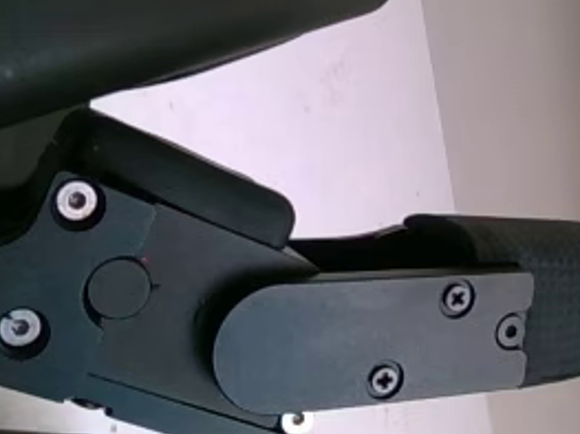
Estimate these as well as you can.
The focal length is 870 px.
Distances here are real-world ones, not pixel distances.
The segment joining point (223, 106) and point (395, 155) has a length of 0.211 m.
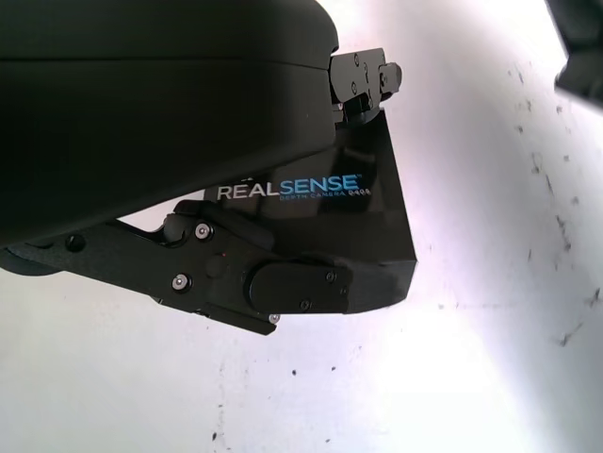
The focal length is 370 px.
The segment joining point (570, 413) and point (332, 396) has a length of 0.130 m.
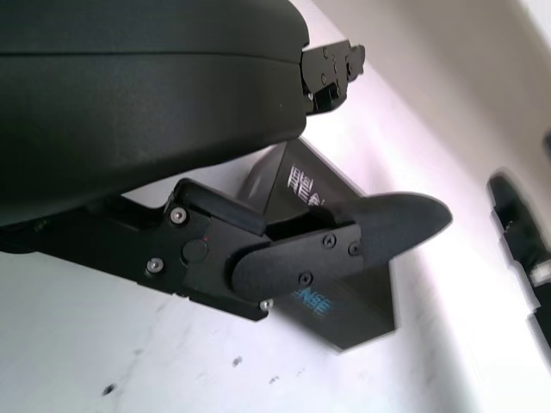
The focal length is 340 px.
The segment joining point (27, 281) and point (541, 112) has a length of 0.728 m.
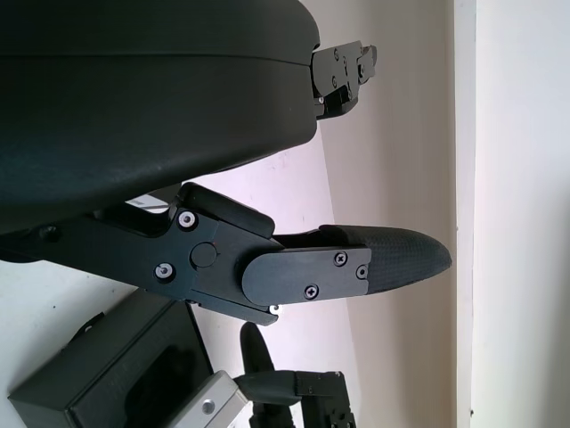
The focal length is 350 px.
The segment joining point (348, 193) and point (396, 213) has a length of 0.090 m.
